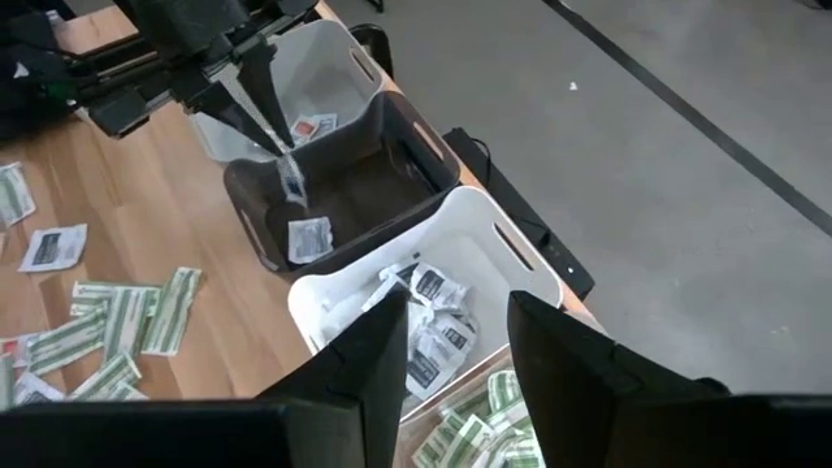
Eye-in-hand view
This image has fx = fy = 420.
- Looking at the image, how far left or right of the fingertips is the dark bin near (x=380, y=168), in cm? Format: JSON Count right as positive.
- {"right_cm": -6}
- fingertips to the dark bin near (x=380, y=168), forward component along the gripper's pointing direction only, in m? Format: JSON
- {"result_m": 0.39}
